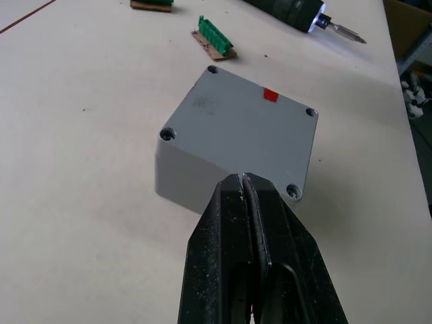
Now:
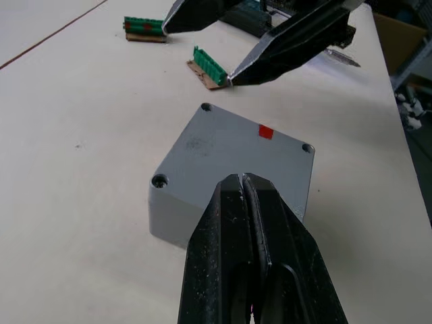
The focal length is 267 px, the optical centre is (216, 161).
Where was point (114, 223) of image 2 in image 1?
[120, 182]
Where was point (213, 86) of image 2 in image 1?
[218, 57]
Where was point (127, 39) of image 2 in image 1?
[132, 7]
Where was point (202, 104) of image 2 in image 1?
[209, 67]
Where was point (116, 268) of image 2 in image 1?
[122, 222]
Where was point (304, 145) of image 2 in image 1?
[307, 109]
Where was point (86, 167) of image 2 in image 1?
[93, 129]
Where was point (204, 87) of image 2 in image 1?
[208, 57]
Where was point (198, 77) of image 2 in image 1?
[203, 48]
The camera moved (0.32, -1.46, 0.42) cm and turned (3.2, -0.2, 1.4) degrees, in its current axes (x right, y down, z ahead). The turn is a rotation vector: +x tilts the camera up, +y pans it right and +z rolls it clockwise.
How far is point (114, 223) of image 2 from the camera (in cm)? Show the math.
Same point in image 1: (120, 182)
Lens distortion: small
Without the rotation = (120, 182) rotated by (-3.2, 0.2, -1.4) degrees = (121, 199)
Parallax in y = 199 - 223 = -24 px
Pixels from centre = 199 - 161 = 38 px
Depth = (focal length * move down - pixels from centre * move ahead) / parallax = (267 * (-1.46) - 38 * 0.42) / (-24) = (-389.82 - 15.96) / (-24) = -405.78 / (-24) = 16.9 cm
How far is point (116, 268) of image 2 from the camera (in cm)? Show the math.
Same point in image 1: (122, 222)
Lens distortion: small
Without the rotation = (122, 222) rotated by (-3.2, 0.2, -1.4) degrees = (123, 240)
Parallax in y = 240 - 268 = -28 px
Pixels from centre = 240 - 161 = 79 px
Depth = (focal length * move down - pixels from centre * move ahead) / parallax = (267 * (-1.46) - 79 * 0.42) / (-28) = (-389.82 - 33.18) / (-28) = -423 / (-28) = 15.1 cm
